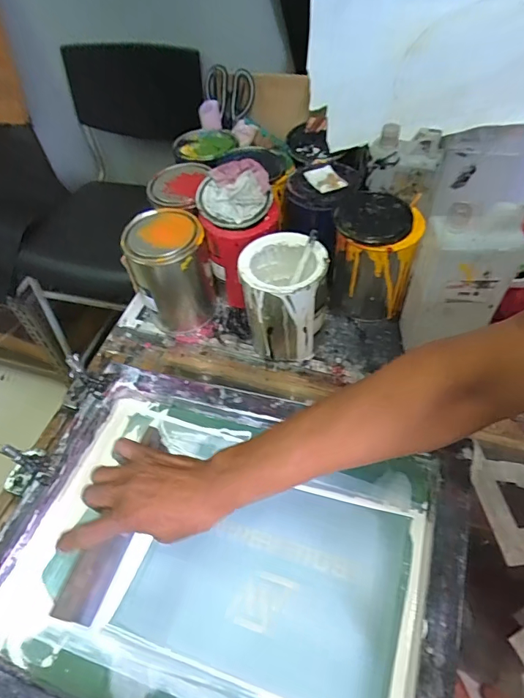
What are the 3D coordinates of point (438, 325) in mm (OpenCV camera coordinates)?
(224, -29, 551)

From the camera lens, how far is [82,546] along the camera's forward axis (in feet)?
1.256

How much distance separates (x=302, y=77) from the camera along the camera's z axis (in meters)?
0.718

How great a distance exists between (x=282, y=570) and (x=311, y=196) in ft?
1.537

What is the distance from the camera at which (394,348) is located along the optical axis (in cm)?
62.0

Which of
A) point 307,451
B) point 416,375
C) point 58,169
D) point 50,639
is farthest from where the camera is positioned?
point 58,169

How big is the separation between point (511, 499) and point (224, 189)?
0.524 meters

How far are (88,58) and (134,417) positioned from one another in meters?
0.815

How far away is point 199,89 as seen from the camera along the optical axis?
0.892 metres

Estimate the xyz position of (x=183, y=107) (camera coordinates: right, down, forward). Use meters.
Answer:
(-0.170, -0.520, 0.939)

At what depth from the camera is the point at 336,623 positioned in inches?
15.74

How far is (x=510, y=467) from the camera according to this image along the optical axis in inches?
20.23

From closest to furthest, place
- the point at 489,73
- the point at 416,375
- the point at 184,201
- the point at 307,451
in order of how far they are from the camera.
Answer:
the point at 416,375
the point at 307,451
the point at 184,201
the point at 489,73

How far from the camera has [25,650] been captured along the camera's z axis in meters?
0.425

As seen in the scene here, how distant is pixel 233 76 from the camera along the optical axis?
73.2 cm

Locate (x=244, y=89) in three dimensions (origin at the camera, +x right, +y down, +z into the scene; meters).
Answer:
(-0.030, -0.446, 0.748)

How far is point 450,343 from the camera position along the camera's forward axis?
342 millimetres

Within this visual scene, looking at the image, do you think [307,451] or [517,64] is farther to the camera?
[517,64]

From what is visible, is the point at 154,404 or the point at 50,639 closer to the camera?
the point at 50,639

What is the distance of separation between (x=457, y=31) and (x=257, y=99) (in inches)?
13.58

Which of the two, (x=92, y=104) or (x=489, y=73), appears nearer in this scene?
(x=489, y=73)

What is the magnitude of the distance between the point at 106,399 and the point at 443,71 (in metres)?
0.767

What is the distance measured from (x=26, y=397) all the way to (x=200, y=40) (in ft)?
4.236
